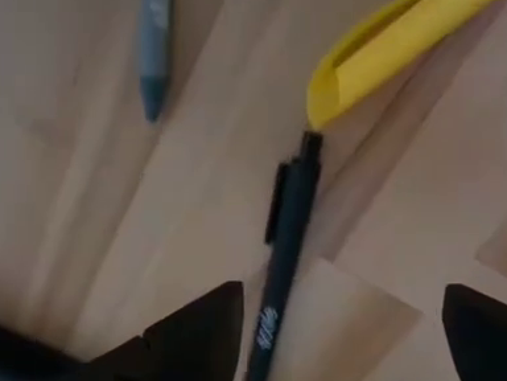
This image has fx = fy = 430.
The yellow marker near (396, 42): offset from the fingertips, in the hand frame?
Answer:
12 mm right, 64 mm up and 28 mm forward to reach the yellow marker near (396, 42).
Distance the end effector must still advance to draw level with the black pen near (280, 285)?
Answer:
43 mm along the approach axis.
Which way is the black pen near (280, 285) from the gripper, left or right?
Answer:
The black pen near (280, 285)? left.
